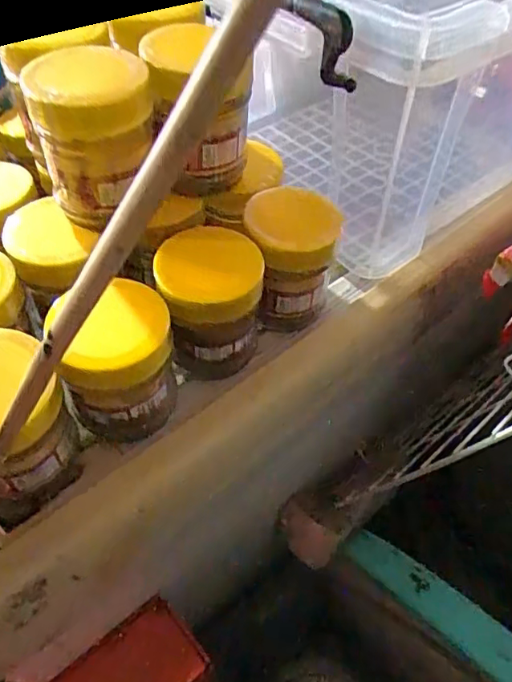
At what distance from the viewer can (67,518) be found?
1.046 ft

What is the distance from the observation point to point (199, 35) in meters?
0.295

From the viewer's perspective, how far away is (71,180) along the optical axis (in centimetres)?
32.2

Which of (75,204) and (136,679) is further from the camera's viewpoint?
(136,679)

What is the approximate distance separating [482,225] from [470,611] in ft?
1.128

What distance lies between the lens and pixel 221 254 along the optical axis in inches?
13.34

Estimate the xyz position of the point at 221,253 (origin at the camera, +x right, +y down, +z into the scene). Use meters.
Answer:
(-0.021, -0.055, 0.339)

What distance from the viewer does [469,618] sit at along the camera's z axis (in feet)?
1.549

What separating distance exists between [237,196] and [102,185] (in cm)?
10.2

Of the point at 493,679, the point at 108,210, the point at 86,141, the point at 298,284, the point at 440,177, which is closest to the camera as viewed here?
the point at 86,141

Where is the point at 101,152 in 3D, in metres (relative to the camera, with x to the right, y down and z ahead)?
(-0.085, -0.104, 0.297)

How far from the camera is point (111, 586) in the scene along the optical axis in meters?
0.353

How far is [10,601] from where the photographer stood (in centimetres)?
29.2

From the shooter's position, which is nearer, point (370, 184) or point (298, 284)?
point (298, 284)

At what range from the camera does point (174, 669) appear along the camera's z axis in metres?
0.392

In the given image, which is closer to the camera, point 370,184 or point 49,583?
point 49,583

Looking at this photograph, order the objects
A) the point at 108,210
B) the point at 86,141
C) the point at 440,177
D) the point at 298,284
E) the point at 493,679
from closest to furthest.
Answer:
the point at 86,141 < the point at 108,210 < the point at 298,284 < the point at 493,679 < the point at 440,177

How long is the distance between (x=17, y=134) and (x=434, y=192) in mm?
366

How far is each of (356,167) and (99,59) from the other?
0.305 meters

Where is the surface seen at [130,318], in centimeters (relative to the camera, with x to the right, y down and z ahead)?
(-7.2, -1.3, 31.1)

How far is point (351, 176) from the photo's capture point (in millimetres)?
546

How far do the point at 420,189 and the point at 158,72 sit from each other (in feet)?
0.909

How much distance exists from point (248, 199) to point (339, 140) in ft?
0.597
